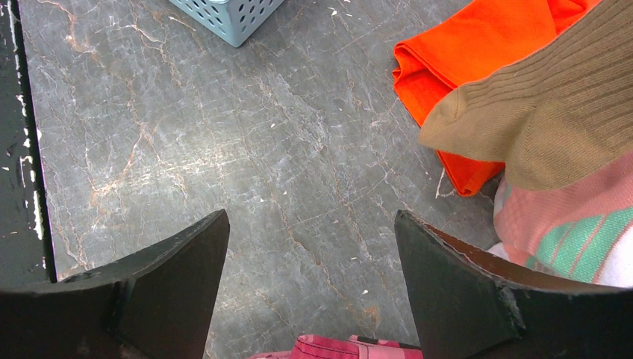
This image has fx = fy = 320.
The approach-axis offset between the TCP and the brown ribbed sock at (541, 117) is 1.9 in.
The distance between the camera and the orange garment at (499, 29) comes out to 13.7 in.
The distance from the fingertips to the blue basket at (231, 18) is 9.0 in.
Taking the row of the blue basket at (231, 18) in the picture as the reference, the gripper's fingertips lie below it.
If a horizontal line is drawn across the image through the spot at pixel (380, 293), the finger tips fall above it.
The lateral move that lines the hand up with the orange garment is 8.0 in to the right.
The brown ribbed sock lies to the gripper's right.
